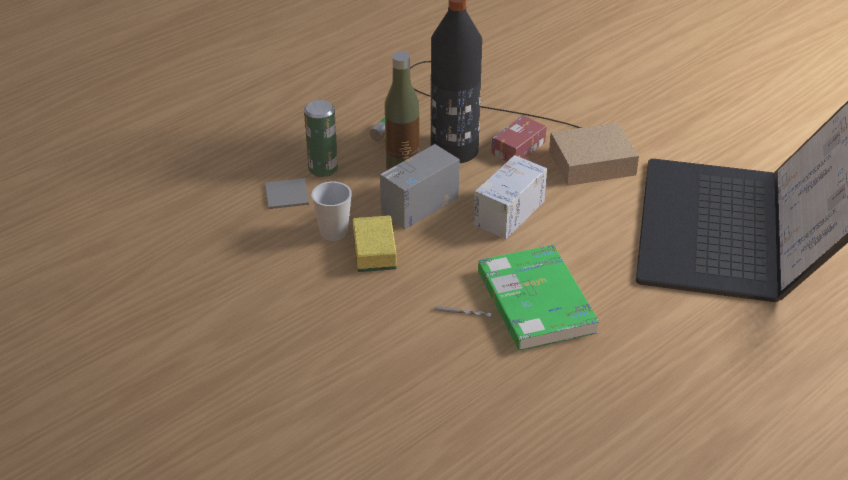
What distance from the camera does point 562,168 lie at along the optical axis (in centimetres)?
218.7

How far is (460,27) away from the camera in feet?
6.78

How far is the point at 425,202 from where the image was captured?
2086mm

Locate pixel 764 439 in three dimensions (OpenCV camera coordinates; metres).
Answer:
(0.478, 0.280, 1.733)

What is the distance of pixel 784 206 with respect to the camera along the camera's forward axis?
6.817ft

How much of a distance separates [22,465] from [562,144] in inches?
41.53

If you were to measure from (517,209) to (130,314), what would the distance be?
25.54 inches

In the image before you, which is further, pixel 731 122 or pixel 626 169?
pixel 731 122

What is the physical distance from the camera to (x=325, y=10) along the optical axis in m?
2.64

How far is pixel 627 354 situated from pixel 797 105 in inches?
30.71

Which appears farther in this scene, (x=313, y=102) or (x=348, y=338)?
(x=313, y=102)

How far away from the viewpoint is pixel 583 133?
2220mm

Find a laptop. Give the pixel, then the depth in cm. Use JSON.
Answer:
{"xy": [746, 220], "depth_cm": 208.1}

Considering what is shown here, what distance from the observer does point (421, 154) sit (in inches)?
82.83

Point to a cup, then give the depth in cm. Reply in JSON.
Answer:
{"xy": [332, 209], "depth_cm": 200.6}

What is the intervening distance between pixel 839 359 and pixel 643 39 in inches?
36.70

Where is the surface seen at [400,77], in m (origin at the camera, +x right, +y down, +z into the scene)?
(-0.040, -0.273, 2.078)

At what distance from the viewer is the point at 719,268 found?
1990mm

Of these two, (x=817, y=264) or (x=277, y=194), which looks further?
(x=277, y=194)
